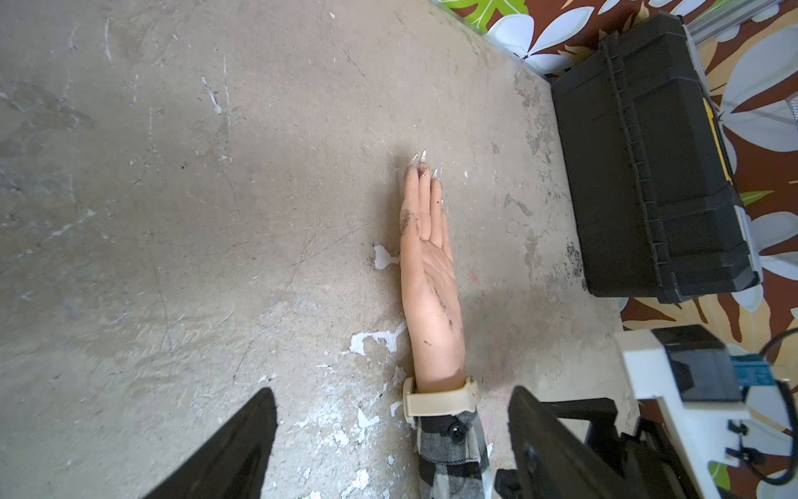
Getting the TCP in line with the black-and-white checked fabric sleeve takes 4.4 centimetres right and 14.5 centimetres down.
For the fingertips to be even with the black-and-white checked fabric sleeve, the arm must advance 4.9 centimetres.
